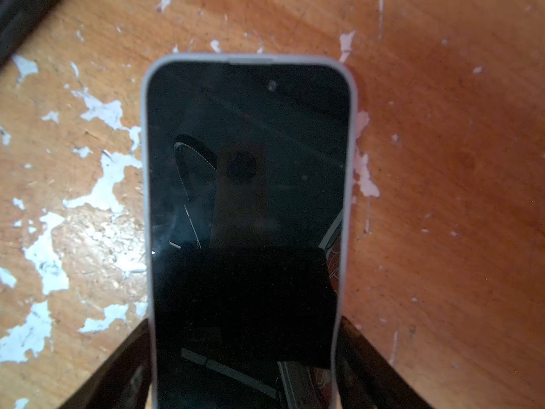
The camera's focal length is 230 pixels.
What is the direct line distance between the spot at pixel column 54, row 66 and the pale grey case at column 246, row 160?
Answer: approximately 8.0 centimeters
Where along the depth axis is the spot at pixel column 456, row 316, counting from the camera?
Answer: approximately 11.3 centimeters
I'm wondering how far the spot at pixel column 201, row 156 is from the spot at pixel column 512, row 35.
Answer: approximately 12.8 centimeters
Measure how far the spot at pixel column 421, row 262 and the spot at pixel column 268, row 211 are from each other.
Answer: approximately 7.0 centimeters
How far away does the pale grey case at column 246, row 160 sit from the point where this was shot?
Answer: approximately 8.7 centimeters
